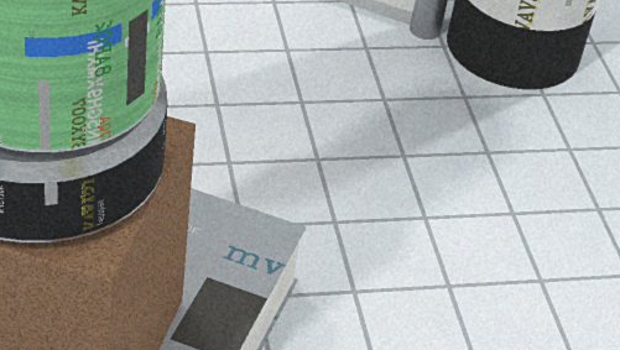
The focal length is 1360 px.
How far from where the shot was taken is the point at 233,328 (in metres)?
0.549

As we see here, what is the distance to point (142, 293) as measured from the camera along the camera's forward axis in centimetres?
48.1

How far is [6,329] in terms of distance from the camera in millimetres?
461

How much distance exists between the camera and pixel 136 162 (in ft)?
1.425

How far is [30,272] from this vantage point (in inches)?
17.29
